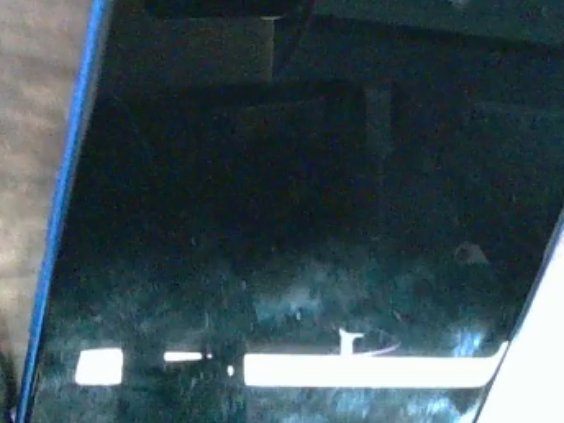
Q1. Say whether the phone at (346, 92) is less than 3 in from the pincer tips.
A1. Yes.

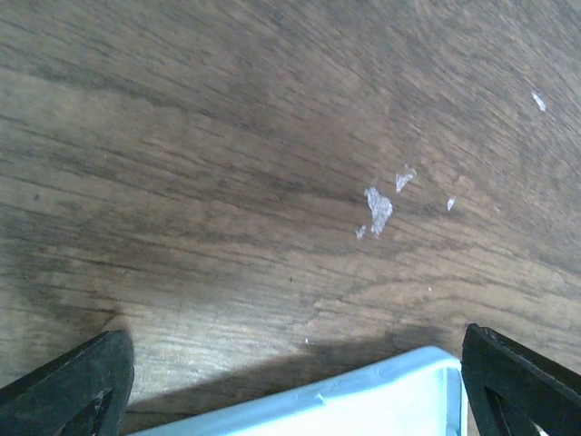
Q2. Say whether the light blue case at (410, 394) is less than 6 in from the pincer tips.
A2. Yes.

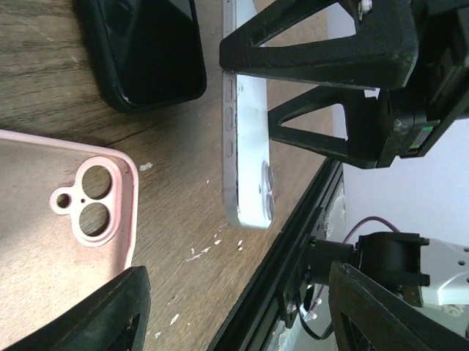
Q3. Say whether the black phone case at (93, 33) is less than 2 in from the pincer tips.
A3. No.

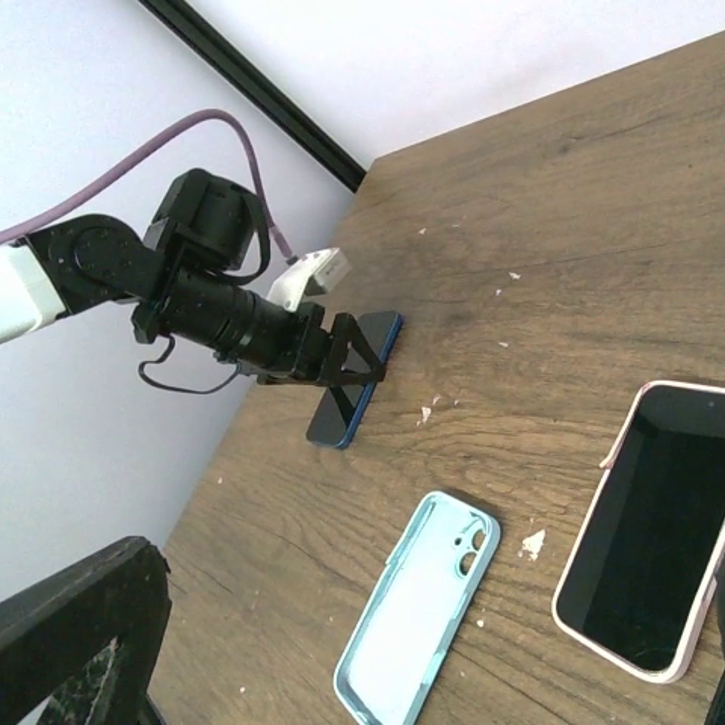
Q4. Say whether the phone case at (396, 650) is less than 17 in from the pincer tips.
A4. Yes.

